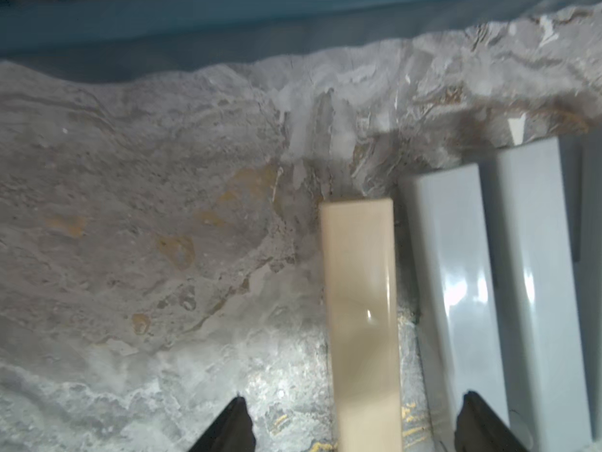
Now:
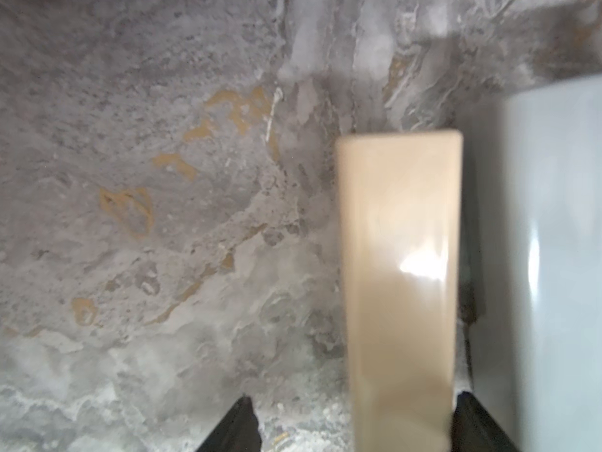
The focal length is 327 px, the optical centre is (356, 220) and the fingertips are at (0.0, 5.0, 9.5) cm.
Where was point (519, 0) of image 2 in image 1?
[435, 108]
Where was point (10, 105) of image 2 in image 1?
[103, 183]
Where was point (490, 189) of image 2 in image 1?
[415, 234]
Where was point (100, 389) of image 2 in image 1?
[148, 383]
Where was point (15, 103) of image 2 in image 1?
[106, 182]
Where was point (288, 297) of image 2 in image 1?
[287, 309]
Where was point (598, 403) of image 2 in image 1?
[498, 376]
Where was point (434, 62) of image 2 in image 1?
[382, 148]
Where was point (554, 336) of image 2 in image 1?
[464, 337]
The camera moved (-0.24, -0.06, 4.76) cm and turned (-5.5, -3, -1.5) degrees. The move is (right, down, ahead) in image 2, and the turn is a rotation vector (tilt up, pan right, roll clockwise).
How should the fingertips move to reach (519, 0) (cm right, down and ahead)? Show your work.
Same point in image 1: (435, 108)
Lens distortion: small
Without the rotation = (435, 108) rotated by (5.5, 3, 1.5) degrees = (460, 72)
Shift in y = 72 − 0 = 72 px
Pixels from centre = 72 − 220 = -148 px
Depth = (focal length × move down − pixels from centre × move ahead) ÷ shift = (327 × (-0.06) − (-148) × 4.76) ÷ 72 = (-19.62 − (-704.48)) ÷ 72 = 684.86 ÷ 72 = 9.5 cm
Right of the camera ≈ 4.7 cm
Down from the camera ≈ -6.0 cm
Offset = (right, down, depth) − fingertips = (4.7, -6.0, 9.5) − (0.0, 5.0, 9.5) = (4.7, -11.0, 0.0) cm
Between the fingers? no
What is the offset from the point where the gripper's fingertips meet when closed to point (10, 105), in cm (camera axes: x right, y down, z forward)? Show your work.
Same point in image 1: (103, 183)
Lens distortion: small
Without the rotation = (103, 183) rotated by (5.5, 3, 1.5) degrees = (127, 146)
Shift in x = 127 − 10 = 117 px
Pixels from centre = 127 − 356 = -229 px
Depth = (focal length × move right − pixels from centre × move ahead) ÷ shift = (327 × (-0.24) − (-229) × 4.76) ÷ 117 = (-78.48 − (-1090.04)) ÷ 117 = 1011.56 ÷ 117 = 8.6 cm
Right of the camera = (x − centre x) × depth ÷ focal length = (10 − 356) × 8.6 ÷ 327 = -9.1 cm
Down from the camera = (y − centre y) × depth ÷ focal length = (105 − 220) × 8.6 ÷ 327 = -3.0 cm
Offset = (right, down, depth) − fingertips = (-9.1, -3.0, 8.6) − (0.0, 5.0, 9.5) = (-9.1, -8.0, -0.9) cm
Between the fingers? no
